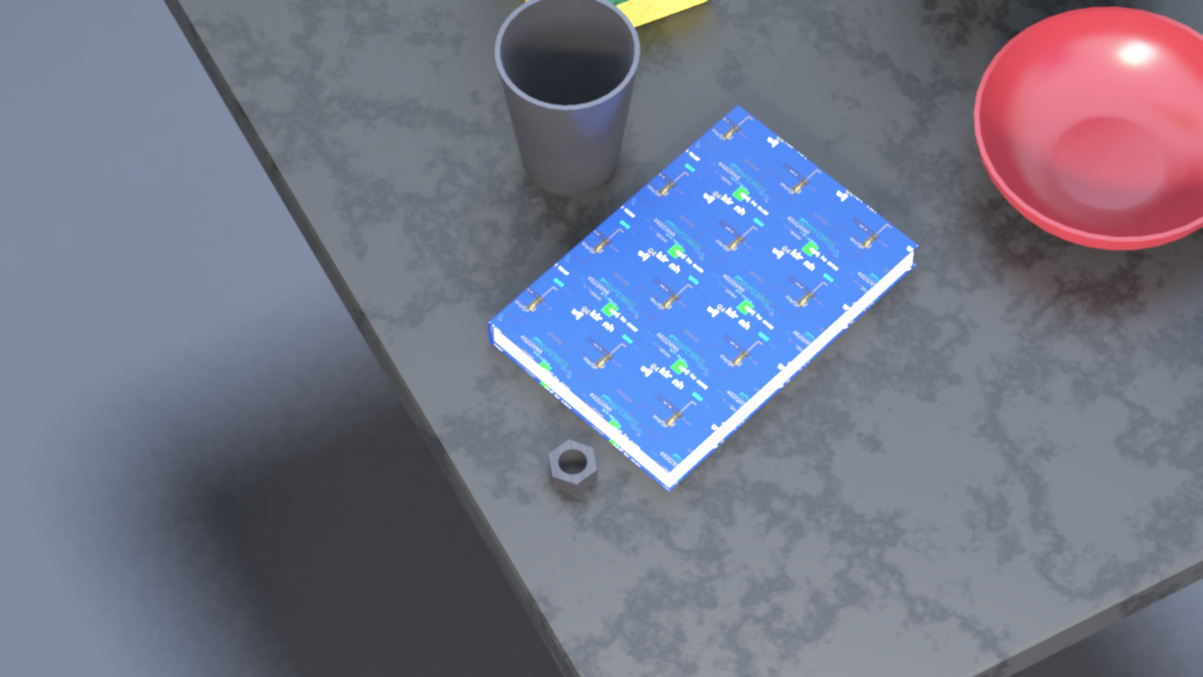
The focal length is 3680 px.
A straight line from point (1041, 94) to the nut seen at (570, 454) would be 0.37 metres long.
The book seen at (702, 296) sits 2.14 metres from the camera.
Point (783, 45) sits 2.26 metres from the camera.
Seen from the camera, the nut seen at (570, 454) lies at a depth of 2.10 metres.
